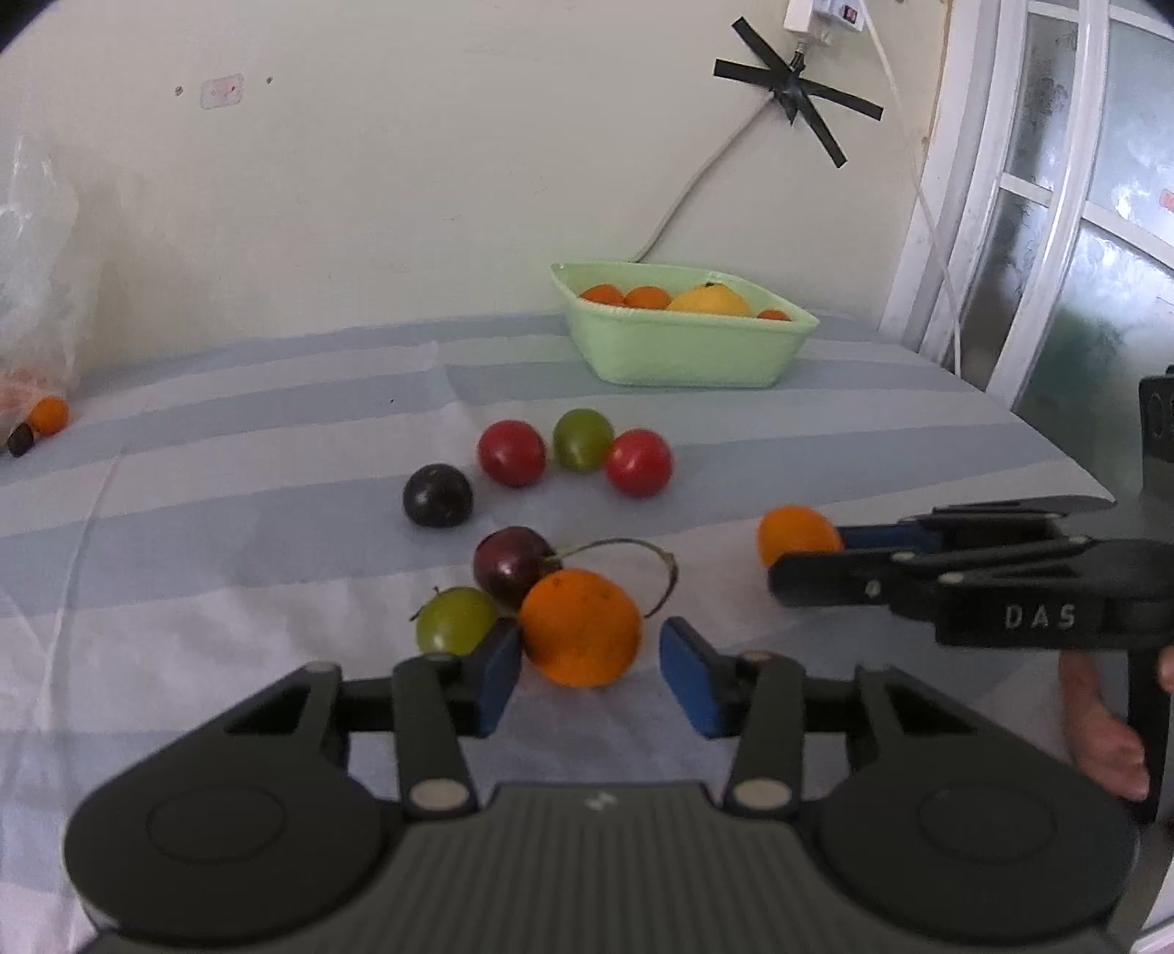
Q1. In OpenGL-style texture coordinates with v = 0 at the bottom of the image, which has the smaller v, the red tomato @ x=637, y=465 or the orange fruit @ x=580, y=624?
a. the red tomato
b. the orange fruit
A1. b

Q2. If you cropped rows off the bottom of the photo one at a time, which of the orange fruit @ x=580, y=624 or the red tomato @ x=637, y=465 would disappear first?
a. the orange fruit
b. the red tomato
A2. a

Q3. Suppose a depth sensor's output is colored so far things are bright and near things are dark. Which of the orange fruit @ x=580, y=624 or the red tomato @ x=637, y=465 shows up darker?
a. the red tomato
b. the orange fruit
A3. b

